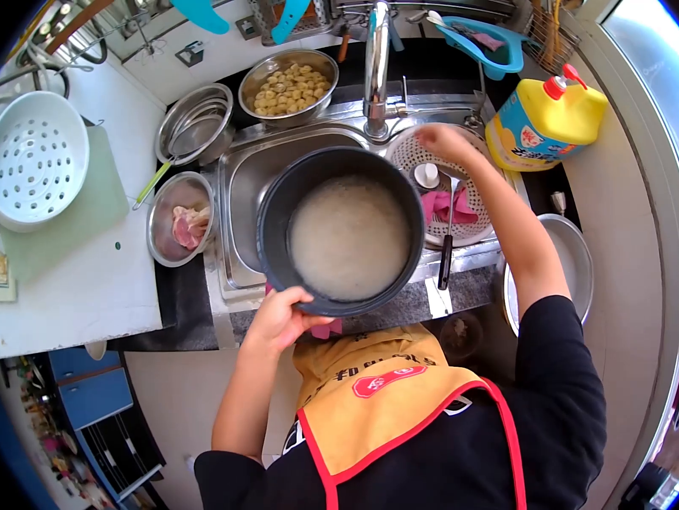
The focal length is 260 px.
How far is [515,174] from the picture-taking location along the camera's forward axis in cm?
53.7

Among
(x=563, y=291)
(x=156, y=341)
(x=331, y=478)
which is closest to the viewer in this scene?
(x=331, y=478)

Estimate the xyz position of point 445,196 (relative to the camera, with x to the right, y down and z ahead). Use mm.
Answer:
(260, -146, 598)

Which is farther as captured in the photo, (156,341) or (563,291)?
(156,341)

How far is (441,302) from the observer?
50.9 cm

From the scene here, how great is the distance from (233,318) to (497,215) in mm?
551

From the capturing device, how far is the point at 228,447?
251mm

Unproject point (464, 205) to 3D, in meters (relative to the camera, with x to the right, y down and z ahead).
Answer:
(0.306, -0.123, 0.585)

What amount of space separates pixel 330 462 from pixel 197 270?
1.744 feet

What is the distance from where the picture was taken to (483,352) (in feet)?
3.524

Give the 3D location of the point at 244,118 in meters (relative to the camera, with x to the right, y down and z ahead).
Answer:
(-0.288, -0.408, 0.669)

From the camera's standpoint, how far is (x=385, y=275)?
0.436 meters

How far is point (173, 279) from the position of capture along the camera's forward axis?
1.825 ft

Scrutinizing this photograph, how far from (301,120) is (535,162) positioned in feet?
1.792

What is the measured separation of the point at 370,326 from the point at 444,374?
29.1 centimetres

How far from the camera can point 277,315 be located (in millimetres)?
315

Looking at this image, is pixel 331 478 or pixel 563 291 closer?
pixel 331 478

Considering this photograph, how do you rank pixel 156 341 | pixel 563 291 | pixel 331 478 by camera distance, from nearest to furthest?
pixel 331 478 < pixel 563 291 < pixel 156 341

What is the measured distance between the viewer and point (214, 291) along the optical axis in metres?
0.553

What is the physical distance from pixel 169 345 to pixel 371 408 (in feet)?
1.916

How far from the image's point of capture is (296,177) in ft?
1.453

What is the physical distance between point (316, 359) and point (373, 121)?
527 millimetres

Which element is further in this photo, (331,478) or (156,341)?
(156,341)
